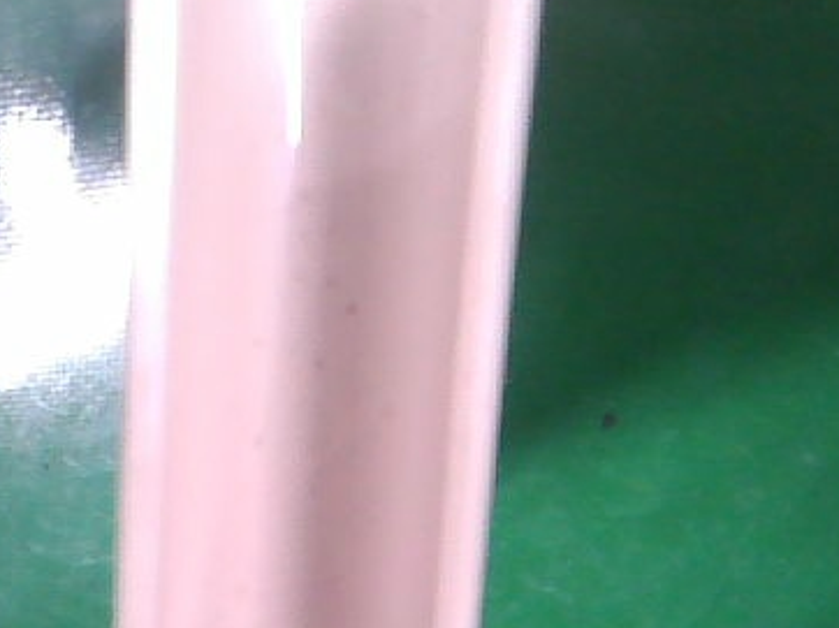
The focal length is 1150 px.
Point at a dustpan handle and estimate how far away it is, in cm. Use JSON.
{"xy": [325, 112], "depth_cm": 11.0}
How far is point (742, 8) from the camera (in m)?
0.146
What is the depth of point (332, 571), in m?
0.118
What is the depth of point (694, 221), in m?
0.159
